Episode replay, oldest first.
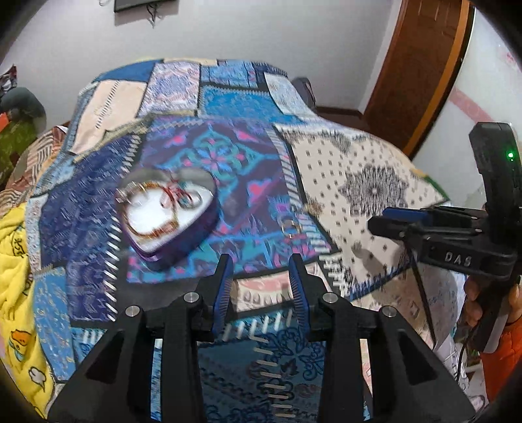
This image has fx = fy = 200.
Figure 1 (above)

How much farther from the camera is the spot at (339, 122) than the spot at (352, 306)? Looks like 1687 millimetres.
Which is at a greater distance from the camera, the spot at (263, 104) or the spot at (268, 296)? the spot at (263, 104)
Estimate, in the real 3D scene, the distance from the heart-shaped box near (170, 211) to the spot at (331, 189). Just about 204 millimetres.
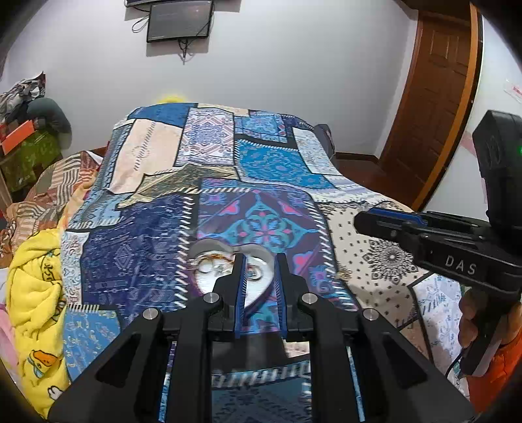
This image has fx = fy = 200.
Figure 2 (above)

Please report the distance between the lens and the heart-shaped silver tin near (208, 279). About 201 millimetres.
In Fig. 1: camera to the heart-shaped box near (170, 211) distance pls Estimated at 161 millimetres.
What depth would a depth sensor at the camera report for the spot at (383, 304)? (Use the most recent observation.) About 227 millimetres.
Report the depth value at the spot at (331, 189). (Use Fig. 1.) Estimated at 263 millimetres.
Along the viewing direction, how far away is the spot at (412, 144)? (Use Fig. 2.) Depth: 1497 millimetres.
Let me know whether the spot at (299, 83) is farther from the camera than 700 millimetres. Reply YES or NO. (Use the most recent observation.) YES
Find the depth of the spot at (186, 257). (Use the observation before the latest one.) It's 160 millimetres away.
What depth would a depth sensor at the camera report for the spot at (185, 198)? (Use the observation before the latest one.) 174 millimetres or so.
